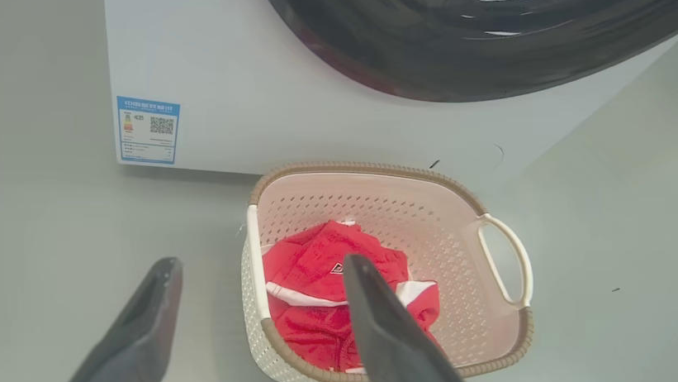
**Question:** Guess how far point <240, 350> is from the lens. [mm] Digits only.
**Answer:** 440

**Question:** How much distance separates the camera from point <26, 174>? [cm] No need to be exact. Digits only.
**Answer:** 46

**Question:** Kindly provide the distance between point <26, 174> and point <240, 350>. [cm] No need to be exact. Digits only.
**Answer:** 35

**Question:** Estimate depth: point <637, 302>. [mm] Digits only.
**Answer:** 765

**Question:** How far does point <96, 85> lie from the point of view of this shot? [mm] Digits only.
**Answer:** 577

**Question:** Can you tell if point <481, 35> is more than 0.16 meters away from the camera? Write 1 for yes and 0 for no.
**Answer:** 1

